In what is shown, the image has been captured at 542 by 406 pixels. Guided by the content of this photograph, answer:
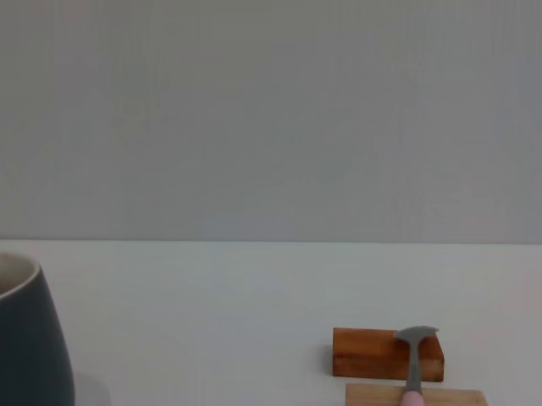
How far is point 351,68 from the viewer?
45.2 centimetres

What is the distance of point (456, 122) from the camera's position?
18.15 inches

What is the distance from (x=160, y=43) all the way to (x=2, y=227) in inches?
10.10

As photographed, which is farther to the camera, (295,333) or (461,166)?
(461,166)

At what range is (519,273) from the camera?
0.428 m

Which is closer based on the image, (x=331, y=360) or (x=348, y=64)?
(x=331, y=360)

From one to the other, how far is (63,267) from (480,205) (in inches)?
15.10

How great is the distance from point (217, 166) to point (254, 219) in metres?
0.064

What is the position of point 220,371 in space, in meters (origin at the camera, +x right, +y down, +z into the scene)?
(-0.033, 0.098, 0.300)

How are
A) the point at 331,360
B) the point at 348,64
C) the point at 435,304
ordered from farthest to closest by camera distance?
the point at 348,64 > the point at 435,304 > the point at 331,360

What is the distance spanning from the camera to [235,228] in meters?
0.508

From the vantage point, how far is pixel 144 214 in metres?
0.512

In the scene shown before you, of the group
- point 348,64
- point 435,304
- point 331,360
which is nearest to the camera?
point 331,360

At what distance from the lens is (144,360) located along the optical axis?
0.312m

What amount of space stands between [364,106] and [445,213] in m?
0.129

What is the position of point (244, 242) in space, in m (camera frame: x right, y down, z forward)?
(-0.032, 0.038, 0.510)

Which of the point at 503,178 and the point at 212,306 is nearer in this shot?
the point at 212,306

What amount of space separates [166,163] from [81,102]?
94 mm

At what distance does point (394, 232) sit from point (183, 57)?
0.837 feet

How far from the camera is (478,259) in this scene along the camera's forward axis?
1.501ft

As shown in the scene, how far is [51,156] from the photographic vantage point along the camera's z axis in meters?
0.501

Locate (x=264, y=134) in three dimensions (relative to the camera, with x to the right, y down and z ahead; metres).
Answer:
(-0.011, -0.065, 0.476)

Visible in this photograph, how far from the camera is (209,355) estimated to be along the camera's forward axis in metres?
0.316
